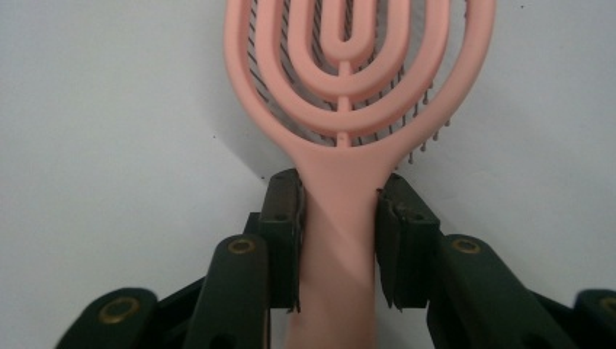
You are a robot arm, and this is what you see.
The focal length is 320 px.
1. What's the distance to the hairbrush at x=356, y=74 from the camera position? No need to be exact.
Roughly 8cm
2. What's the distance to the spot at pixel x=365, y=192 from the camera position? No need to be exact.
Roughly 8cm
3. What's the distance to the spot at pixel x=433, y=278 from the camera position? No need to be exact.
Roughly 7cm
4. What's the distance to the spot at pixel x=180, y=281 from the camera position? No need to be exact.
Roughly 11cm
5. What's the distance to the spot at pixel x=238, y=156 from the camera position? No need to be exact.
Roughly 12cm
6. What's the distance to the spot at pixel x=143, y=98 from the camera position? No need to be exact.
Roughly 12cm
